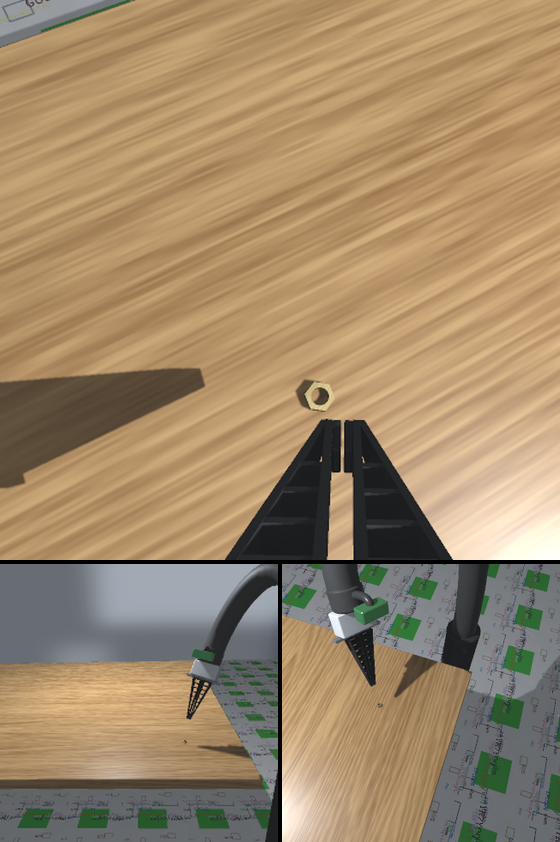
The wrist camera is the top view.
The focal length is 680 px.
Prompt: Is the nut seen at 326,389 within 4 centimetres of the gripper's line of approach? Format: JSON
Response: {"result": true}

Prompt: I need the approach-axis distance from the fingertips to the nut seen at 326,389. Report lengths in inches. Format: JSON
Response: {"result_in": 2.6}

